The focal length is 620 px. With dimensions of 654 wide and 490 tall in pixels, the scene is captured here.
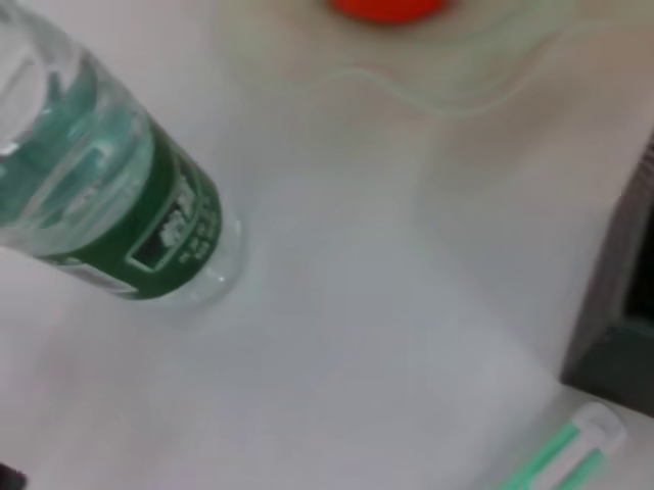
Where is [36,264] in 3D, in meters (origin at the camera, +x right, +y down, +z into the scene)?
(-0.134, 0.008, 0.282)

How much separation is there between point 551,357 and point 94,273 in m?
0.16

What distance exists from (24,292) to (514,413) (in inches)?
8.40

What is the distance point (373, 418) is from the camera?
0.743 feet

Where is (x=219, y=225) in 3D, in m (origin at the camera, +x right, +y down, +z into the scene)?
(-0.043, -0.008, 0.232)

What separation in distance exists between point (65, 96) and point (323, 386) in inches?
5.32

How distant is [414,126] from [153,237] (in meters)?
0.12

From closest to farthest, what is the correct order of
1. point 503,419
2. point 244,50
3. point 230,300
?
1. point 503,419
2. point 230,300
3. point 244,50

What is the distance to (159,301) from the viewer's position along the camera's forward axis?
0.23 metres

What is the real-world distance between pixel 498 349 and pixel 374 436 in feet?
0.18

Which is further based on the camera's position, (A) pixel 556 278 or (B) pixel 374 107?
(B) pixel 374 107

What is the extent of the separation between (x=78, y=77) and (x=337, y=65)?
144mm

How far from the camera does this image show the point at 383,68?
0.28 meters

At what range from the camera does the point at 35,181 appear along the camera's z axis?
159 mm

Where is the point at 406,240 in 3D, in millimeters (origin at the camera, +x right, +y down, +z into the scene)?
(29, -2, 247)

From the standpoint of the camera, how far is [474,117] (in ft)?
0.85

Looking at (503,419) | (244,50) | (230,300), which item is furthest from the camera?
(244,50)

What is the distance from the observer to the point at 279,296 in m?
0.25

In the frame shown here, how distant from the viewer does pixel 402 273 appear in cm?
24.3

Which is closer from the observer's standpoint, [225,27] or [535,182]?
[535,182]

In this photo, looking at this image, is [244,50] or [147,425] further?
[244,50]

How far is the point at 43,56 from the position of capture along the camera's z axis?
153 millimetres

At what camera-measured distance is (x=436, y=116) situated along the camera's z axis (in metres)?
0.26
